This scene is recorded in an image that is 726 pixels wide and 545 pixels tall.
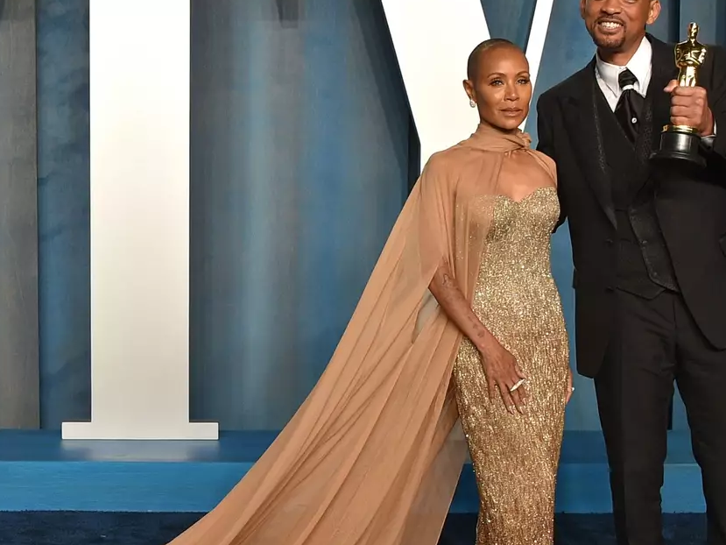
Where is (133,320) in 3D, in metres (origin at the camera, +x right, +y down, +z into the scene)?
(-0.89, 0.18, 5.14)

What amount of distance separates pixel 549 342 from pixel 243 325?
2.63m

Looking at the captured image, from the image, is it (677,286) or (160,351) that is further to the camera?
(160,351)

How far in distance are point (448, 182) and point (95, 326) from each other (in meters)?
2.38

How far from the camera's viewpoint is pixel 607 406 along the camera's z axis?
3239 millimetres

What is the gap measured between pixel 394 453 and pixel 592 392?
2491 millimetres

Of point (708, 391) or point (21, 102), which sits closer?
point (708, 391)

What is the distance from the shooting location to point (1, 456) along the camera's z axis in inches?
192

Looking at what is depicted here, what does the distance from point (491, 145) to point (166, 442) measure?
251 centimetres

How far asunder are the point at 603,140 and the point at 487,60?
0.37 m

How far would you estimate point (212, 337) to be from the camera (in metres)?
5.56

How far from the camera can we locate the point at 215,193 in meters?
5.53

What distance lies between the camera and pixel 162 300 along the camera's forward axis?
5.14 metres

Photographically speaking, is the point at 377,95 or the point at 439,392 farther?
the point at 377,95

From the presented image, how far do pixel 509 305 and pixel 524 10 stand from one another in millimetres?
2643

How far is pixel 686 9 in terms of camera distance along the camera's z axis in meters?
5.60

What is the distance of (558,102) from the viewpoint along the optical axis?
3275 mm

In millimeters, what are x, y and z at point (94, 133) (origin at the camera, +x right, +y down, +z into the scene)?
(-1029, -531, 5092)

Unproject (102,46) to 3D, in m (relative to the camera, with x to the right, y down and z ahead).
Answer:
(-0.99, -0.86, 5.08)

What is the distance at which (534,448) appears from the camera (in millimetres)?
3088

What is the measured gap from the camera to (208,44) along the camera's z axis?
5.48 m
